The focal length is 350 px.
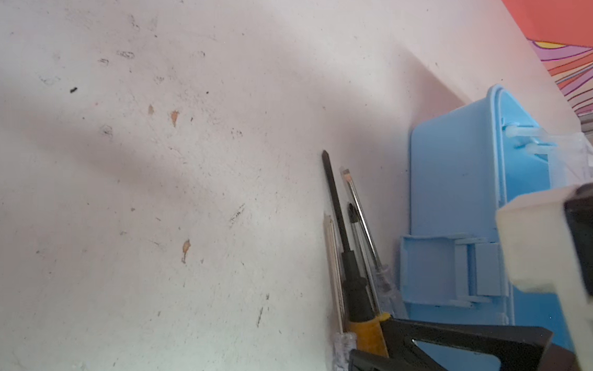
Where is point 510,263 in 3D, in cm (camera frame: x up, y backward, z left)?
(-2.7, -13.3, -7.5)

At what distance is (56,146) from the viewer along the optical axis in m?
0.14

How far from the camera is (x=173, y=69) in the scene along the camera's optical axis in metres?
0.18

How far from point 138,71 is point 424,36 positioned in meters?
0.31

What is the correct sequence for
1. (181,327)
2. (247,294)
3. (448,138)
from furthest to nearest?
(448,138) > (247,294) > (181,327)

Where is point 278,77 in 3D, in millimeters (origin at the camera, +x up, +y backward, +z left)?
(66, -233, 13)

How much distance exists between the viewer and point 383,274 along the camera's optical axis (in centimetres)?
25.7

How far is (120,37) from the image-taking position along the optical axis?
16.5cm

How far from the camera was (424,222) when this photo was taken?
0.971 ft

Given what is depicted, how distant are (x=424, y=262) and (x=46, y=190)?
0.25 metres

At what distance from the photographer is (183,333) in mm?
161

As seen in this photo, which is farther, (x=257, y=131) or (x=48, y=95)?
(x=257, y=131)

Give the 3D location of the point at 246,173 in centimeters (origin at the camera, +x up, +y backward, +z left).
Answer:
(0.6, -20.2, 3.0)

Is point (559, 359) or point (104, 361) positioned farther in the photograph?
point (559, 359)

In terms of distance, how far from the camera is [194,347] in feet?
0.54

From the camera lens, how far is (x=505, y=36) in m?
0.56

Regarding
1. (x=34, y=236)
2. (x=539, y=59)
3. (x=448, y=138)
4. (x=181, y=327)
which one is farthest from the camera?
(x=539, y=59)

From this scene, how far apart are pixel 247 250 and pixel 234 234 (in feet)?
0.04

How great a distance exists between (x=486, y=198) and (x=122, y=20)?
0.825 feet

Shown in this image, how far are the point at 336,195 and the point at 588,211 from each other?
143 millimetres

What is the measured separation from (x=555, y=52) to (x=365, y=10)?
1.835 ft

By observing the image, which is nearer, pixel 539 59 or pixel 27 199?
pixel 27 199

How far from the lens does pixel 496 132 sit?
0.886 feet
